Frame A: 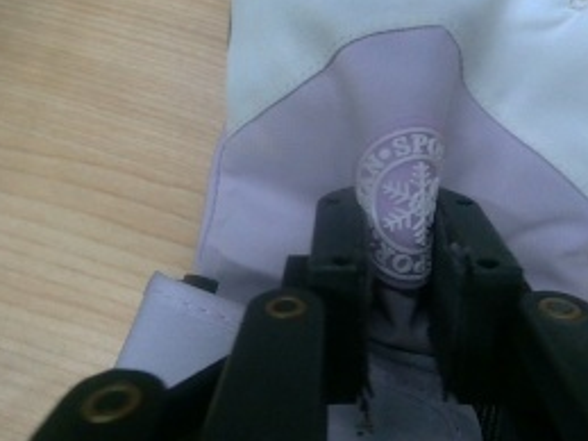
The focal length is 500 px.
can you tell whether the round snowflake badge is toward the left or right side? right
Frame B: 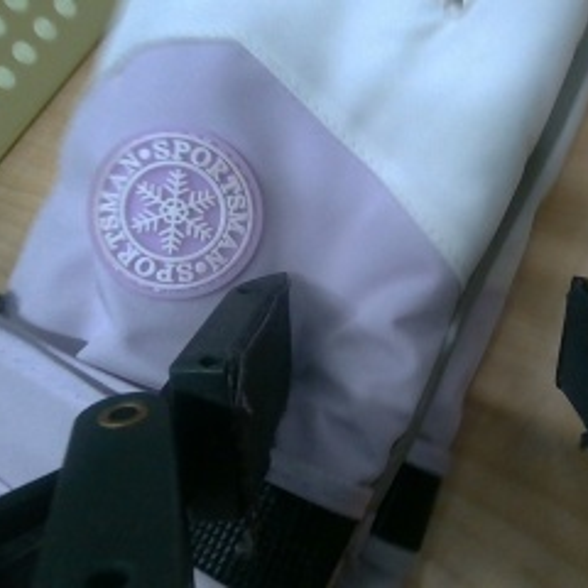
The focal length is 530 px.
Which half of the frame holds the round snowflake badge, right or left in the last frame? left
